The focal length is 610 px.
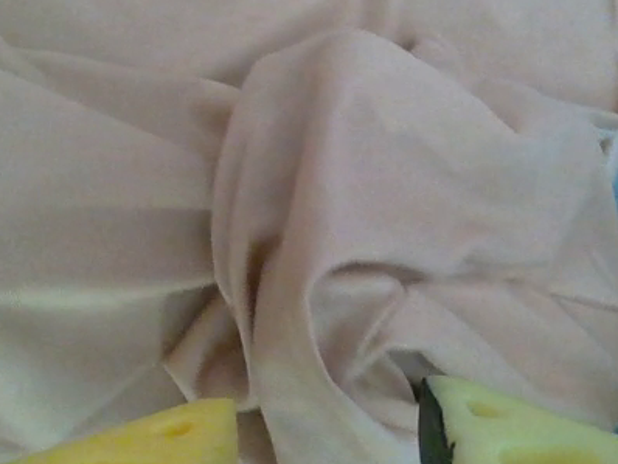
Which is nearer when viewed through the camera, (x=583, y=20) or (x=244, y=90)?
(x=244, y=90)

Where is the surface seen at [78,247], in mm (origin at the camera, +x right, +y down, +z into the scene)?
(-61, 4, 164)

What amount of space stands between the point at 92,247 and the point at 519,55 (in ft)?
0.581

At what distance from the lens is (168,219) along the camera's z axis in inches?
6.83

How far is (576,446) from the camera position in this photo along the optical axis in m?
0.073

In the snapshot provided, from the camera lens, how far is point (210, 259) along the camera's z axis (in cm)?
17.9

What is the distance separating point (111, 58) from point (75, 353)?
0.264ft

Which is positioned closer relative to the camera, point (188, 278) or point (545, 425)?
point (545, 425)

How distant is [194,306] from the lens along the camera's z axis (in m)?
0.182

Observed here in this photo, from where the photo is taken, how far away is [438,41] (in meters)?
0.219

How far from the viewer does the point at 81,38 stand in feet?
0.532

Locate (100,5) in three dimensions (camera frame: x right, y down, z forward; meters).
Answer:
(-0.058, -0.062, 0.164)

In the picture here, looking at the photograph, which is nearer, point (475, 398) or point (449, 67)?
point (475, 398)

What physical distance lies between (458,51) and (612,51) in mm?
91

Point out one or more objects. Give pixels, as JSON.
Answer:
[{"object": "t-shirt", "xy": [420, 199]}]

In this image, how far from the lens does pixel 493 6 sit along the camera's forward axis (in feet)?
0.760

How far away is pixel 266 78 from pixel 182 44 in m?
0.027

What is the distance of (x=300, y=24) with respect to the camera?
0.632ft
